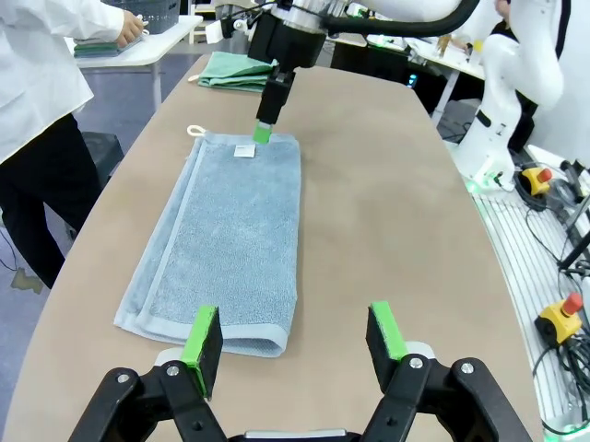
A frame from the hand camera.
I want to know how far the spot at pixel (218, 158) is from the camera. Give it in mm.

~504 mm.

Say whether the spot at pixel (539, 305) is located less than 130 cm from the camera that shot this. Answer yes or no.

Yes.

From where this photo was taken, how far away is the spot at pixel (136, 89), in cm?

~239.7 cm.

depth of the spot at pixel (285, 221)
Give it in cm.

~43.2 cm.

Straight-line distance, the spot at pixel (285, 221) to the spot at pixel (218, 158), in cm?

~16.2 cm.

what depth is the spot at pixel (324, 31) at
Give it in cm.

~36.7 cm.

